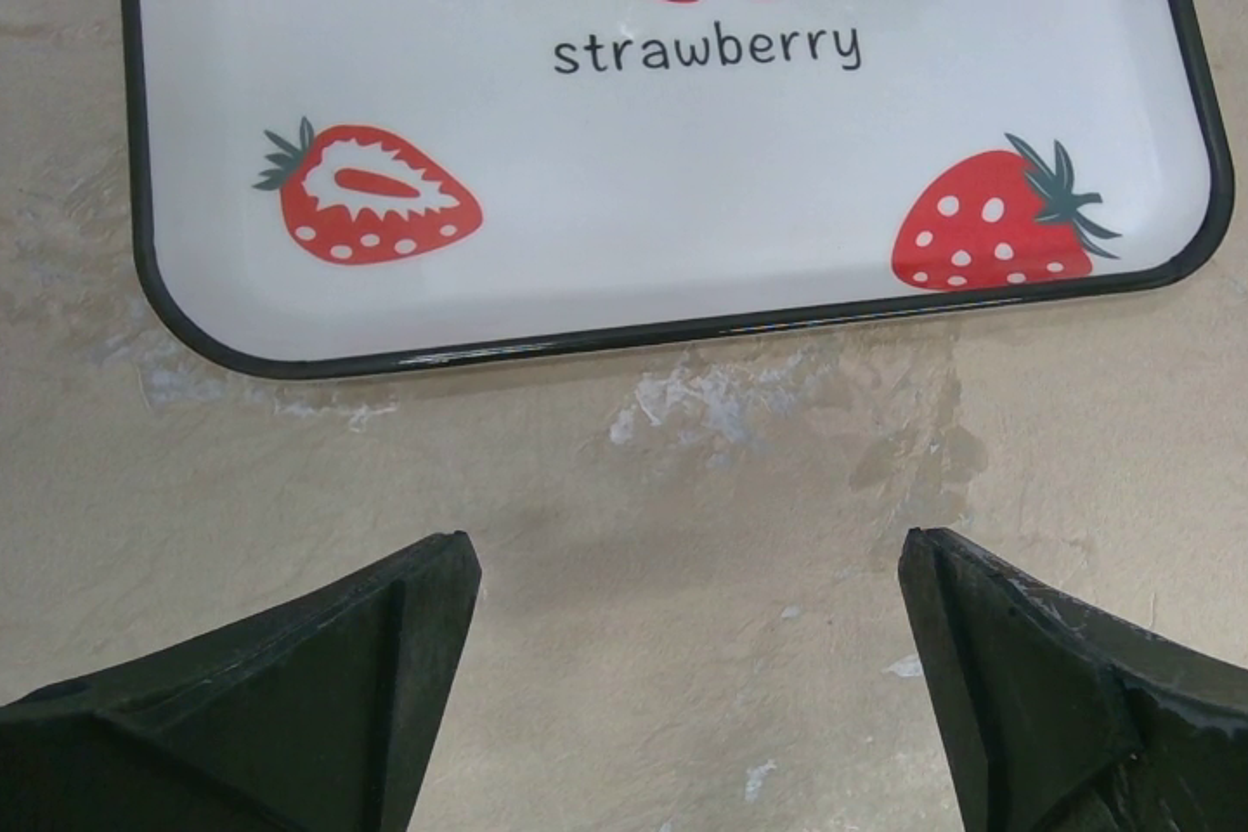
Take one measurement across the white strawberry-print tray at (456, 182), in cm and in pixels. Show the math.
Real size ≈ 35.2 cm
Edges: (134, 188), (1231, 188)
Size in pixels = 1231 - 134 = 1097 px
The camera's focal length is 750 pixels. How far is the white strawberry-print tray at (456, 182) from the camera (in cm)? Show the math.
Distance = focal length × real size / size in pixels = 750 × 35.2 / 1097 = 24.1 cm
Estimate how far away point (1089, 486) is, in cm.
25.7
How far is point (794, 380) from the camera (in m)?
0.248
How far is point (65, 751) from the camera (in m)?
0.059
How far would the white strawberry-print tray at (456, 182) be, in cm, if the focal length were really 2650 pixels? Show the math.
Distance = focal length × real size / size in pixels = 2650 × 35.2 / 1097 = 85.0 cm
